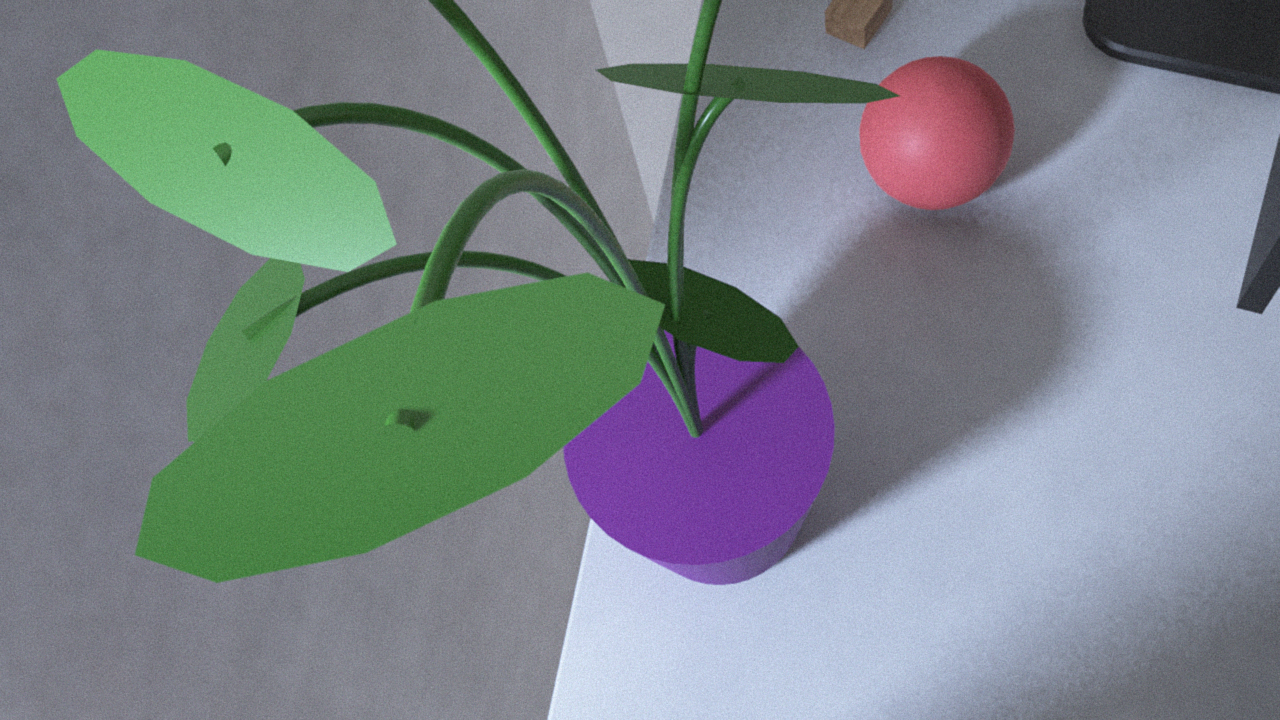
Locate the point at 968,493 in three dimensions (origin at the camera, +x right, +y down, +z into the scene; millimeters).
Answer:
(137, 56, 539)

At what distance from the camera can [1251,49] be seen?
59.1 centimetres

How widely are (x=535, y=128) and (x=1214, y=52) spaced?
0.42 metres

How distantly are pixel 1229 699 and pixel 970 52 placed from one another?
0.32m

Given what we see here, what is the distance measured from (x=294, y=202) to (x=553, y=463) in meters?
1.01

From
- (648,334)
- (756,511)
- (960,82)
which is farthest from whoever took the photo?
(960,82)

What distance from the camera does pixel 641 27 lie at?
174.1 centimetres

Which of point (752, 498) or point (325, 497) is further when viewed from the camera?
point (752, 498)

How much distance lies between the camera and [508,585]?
113.2cm

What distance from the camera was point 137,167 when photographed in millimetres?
233

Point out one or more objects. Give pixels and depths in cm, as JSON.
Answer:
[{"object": "ball", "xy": [937, 133], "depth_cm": 54.0}]

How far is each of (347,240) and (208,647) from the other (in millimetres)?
487

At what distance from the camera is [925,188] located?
0.55m

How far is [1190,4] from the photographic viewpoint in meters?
0.61

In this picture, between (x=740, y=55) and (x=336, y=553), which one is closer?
(x=336, y=553)

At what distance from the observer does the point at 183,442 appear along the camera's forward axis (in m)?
0.60

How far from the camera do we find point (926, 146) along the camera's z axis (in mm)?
542

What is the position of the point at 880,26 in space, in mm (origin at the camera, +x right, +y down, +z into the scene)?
(119, -165, 640)
